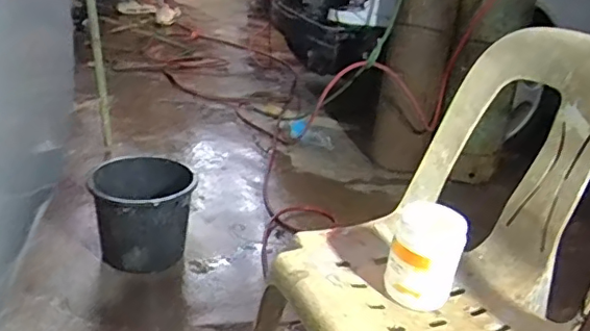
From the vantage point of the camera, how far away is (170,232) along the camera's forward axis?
1474mm

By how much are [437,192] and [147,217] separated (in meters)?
0.706

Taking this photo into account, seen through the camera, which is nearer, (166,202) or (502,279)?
(502,279)

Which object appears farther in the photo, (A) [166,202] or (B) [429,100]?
(B) [429,100]

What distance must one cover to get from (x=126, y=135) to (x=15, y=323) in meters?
1.169

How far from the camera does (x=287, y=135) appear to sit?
2.188m

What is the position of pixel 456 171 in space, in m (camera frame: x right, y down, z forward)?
(0.574, 0.020, 2.142)

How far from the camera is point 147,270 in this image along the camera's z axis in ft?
5.021

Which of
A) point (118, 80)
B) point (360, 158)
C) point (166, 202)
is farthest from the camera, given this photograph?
point (118, 80)

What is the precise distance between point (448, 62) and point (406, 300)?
129.7cm

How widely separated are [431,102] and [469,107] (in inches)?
47.71

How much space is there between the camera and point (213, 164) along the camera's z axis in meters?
2.222

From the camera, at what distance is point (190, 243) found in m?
1.752

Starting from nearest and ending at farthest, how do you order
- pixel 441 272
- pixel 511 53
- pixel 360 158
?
pixel 441 272
pixel 511 53
pixel 360 158

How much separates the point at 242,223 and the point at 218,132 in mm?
852

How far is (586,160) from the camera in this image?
90.4 cm

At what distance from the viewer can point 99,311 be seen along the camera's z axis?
1.395 meters

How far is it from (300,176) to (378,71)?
0.449 m

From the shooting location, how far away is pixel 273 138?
224.1 centimetres

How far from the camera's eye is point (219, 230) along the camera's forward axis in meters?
1.925

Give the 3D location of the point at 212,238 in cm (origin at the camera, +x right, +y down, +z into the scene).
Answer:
(-26.4, 23.4, 191.4)

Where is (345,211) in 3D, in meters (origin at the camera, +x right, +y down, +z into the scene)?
(0.168, 0.154, 2.001)

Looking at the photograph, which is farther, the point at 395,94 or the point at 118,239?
the point at 395,94
